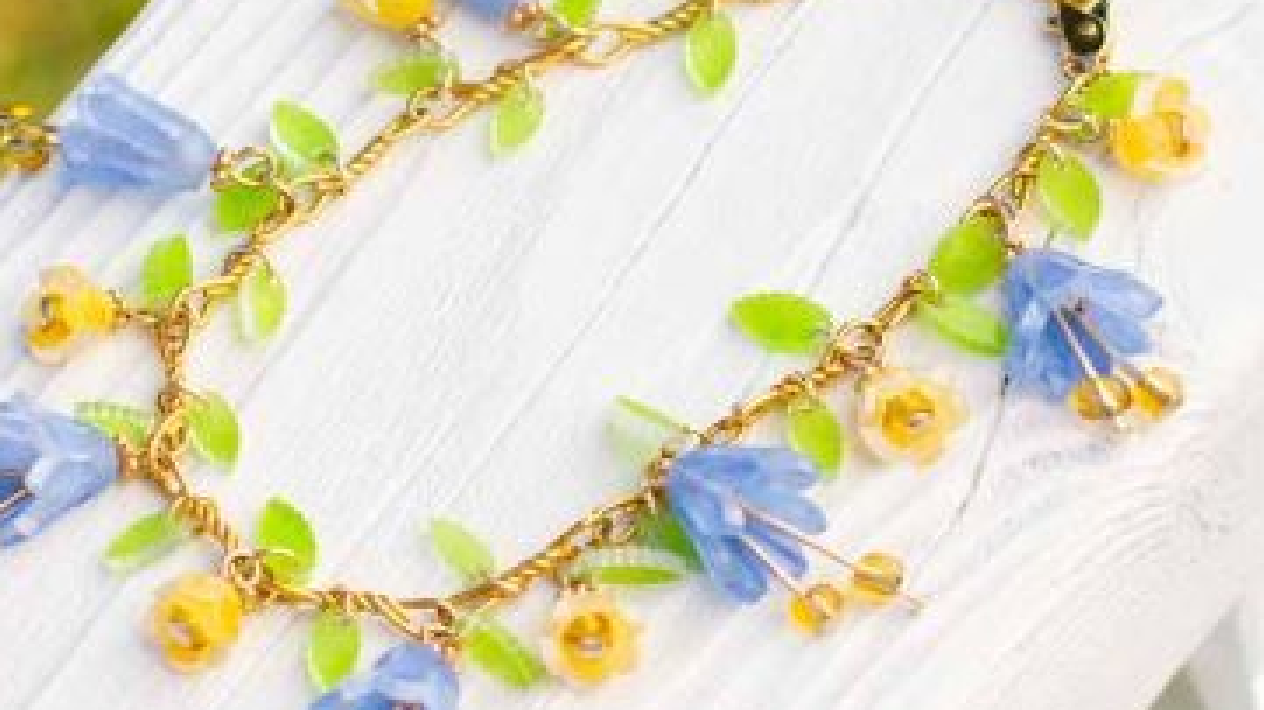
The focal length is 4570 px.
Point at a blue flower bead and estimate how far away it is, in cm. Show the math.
Position in the image: (131, 141)
Opposite edges: (64, 124), (211, 166)
Span in the image = sqrt((211 - 64)^2 + (166 - 124)^2) = 153 px
Real span: about 1.1 cm
Depth = focal length * real span / span in the image = 4570 * 1.1 / 153 = 32.9 cm
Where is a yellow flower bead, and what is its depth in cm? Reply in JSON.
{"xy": [908, 414], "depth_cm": 32.1}
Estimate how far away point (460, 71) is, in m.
0.349
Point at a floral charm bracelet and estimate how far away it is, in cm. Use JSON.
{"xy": [688, 473], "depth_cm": 32.5}
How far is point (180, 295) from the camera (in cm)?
33.7
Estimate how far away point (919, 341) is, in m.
0.331
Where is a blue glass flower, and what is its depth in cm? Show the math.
Position in the image: (747, 512)
Opposite edges: (698, 445), (793, 578)
Span in the image = sqrt((793 - 698)^2 + (578 - 445)^2) = 163 px
Real span: about 1.2 cm
Depth = focal length * real span / span in the image = 4570 * 1.2 / 163 = 33.6 cm
